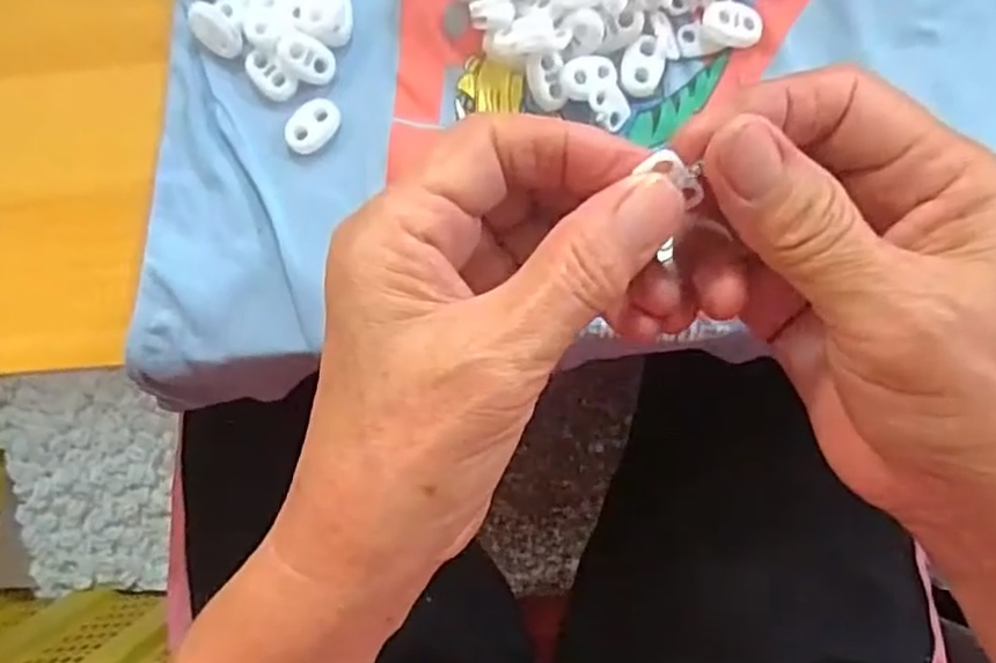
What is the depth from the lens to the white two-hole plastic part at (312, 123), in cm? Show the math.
Edge pixels: (288, 148), (335, 105)
Real span across the view ≈ 2.4 cm
Span in the image = √((335 − 288)² + (148 − 105)²) = 64 px
Focal length ≈ 750 px
Distance from the camera = focal length × real span ÷ span in the image = 750 × 2.4 ÷ 64 = 28.1 cm
